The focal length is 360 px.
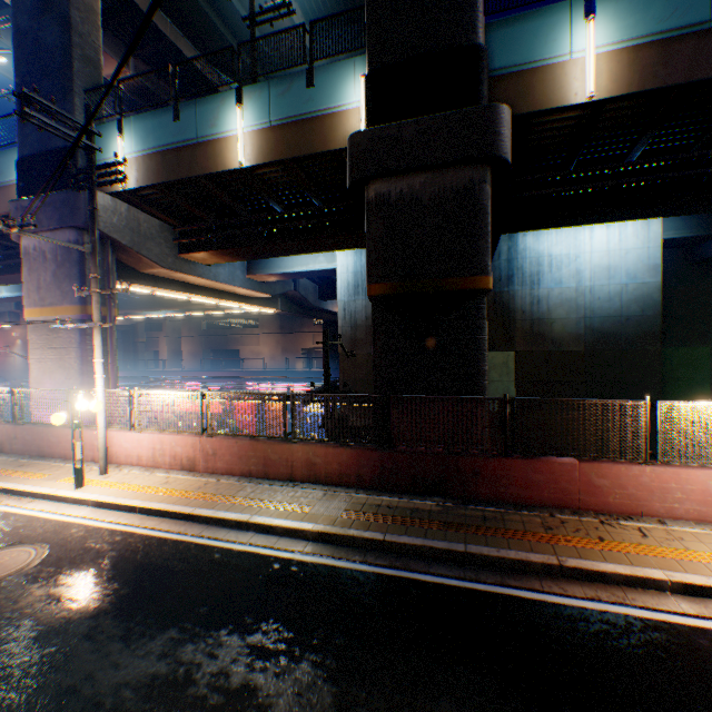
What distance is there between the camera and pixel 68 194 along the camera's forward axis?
1283cm

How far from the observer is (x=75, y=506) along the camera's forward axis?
8273 mm

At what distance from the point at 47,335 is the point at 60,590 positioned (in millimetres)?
11772

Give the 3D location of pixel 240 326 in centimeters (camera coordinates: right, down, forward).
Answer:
(-1973, -505, 6100)

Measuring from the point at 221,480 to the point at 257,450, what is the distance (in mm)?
1230

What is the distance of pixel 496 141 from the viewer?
344 inches

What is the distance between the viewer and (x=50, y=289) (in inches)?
526

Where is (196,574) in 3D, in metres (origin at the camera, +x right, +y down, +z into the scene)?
(-2.56, 3.51, 5.72)

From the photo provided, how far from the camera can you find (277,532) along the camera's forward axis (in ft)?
22.5

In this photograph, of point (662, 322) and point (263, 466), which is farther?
point (662, 322)

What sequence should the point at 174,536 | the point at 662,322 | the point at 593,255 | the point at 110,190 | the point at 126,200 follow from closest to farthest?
the point at 174,536 < the point at 110,190 < the point at 126,200 < the point at 593,255 < the point at 662,322

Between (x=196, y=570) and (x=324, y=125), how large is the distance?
38.6 ft

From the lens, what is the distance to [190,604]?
16.6 feet

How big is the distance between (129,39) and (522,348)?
3252 centimetres

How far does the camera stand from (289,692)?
3732 mm

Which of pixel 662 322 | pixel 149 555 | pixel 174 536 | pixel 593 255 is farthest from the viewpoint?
pixel 662 322

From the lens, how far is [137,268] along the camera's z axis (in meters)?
16.0

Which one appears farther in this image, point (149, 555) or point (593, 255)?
point (593, 255)

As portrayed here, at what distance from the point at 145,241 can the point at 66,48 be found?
6873 millimetres

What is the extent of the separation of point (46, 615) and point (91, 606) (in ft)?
1.76

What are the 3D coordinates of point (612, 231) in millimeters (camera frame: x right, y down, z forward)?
(11716, -5668, 16266)

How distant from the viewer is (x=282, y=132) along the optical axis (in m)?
11.2

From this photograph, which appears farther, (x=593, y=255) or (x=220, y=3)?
(x=220, y=3)
